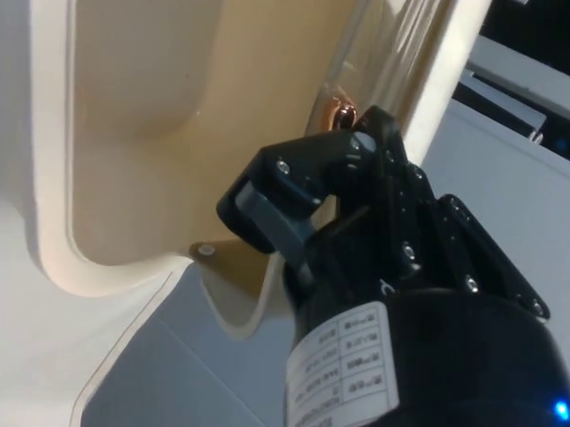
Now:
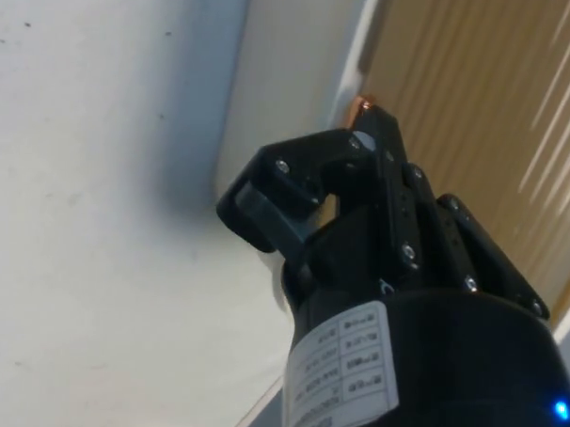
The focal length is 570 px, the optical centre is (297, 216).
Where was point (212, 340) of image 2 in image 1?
[27, 308]
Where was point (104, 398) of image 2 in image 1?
out of view
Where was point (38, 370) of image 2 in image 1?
out of view
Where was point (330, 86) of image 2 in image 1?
[18, 21]
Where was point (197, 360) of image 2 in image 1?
[15, 331]
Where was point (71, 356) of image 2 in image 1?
out of view
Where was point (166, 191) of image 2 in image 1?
out of view
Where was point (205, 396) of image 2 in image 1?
[39, 363]
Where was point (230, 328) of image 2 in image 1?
[48, 292]
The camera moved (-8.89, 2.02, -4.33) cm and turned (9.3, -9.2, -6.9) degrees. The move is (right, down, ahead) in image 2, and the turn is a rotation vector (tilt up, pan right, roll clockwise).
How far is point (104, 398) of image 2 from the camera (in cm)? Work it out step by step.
Same point in image 1: out of view, so can't triangulate
Estimated depth ≈ 55.0 cm
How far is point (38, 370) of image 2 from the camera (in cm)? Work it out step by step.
Same point in image 1: out of view, so can't triangulate
Estimated depth ≈ 48.4 cm
